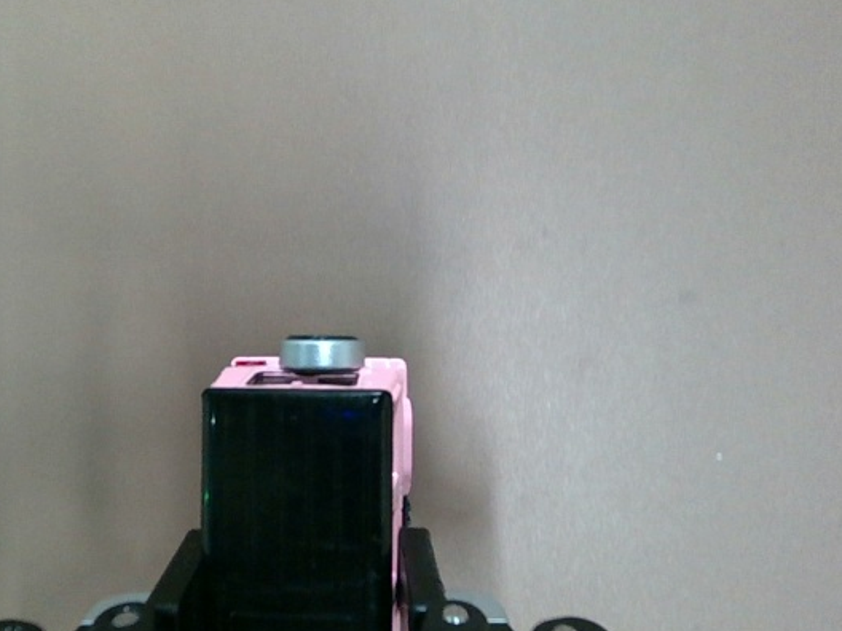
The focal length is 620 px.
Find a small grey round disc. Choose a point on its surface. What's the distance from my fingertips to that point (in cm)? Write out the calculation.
Where the fingertips would meet: pixel (305, 560), depth ~ 16.4 cm
Small grey round disc: pixel (305, 352), depth ~ 14.0 cm
Forward = object depth - fingertip depth = 14.0 - 16.4 = -2.4 cm
Right of the fingertips ~ 0.1 cm
Down from the fingertips ~ -5.6 cm
Total distance = sqrt(forward**2 + right**2 + down**2) = sqrt((-2.4)**2 + 0.1**2 + (-5.6)**2) = 6.1 cm
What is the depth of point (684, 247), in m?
0.180
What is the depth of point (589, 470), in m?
0.180
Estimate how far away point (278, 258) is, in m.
0.188
